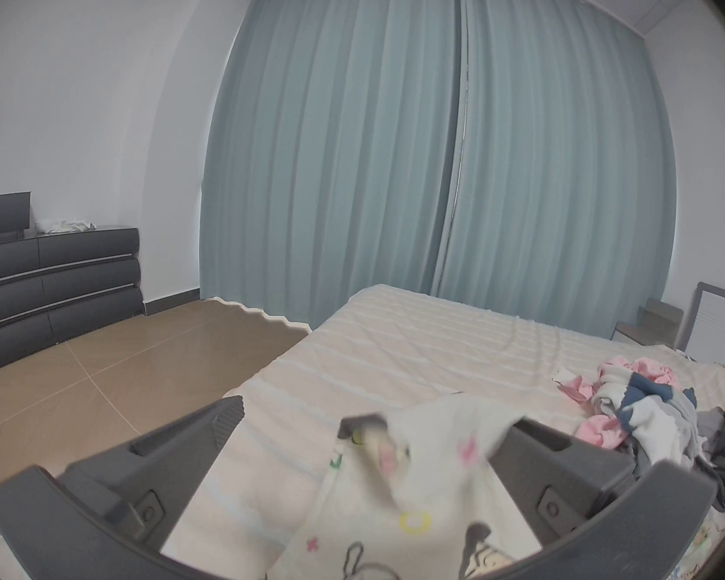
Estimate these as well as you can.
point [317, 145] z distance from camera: 113 cm
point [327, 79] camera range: 101 cm
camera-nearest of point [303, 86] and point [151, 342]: point [151, 342]
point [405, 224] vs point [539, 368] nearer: point [539, 368]
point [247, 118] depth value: 114 cm
